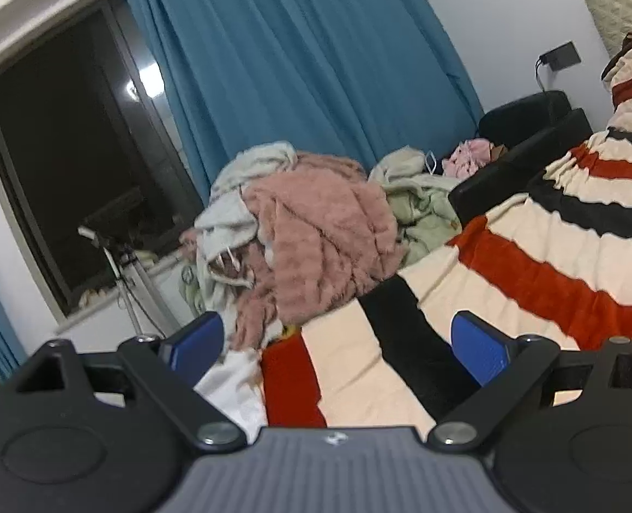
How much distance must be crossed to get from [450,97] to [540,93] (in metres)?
0.550

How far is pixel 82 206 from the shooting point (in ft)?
5.739

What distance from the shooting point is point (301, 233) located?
120.7cm

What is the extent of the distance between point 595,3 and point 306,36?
124.6 cm

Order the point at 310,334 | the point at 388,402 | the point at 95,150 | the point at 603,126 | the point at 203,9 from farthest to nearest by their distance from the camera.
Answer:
the point at 95,150, the point at 203,9, the point at 603,126, the point at 310,334, the point at 388,402

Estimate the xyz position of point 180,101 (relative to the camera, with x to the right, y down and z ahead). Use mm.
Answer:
(-596, -657, 1590)

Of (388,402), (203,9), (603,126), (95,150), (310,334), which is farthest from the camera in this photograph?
(95,150)

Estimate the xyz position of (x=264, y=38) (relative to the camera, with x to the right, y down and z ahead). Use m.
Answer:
(-0.244, -0.975, 1.631)

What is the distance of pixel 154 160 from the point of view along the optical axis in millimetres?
1800

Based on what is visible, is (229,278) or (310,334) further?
(229,278)

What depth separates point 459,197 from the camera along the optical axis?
1176 mm

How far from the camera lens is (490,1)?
1351mm

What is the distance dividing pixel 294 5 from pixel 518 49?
3.410 ft

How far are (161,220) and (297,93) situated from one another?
0.873 meters

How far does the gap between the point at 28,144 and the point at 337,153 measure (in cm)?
159.0

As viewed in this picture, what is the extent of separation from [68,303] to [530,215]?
1990 mm

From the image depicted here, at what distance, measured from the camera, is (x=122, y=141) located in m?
1.756

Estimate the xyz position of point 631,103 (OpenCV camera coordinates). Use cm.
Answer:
(79.9, -37.0, 73.9)

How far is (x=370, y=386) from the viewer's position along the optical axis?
518 mm

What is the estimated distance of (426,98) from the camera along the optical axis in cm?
179.9

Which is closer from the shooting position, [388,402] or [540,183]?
[388,402]

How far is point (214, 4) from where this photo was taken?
1.564 m
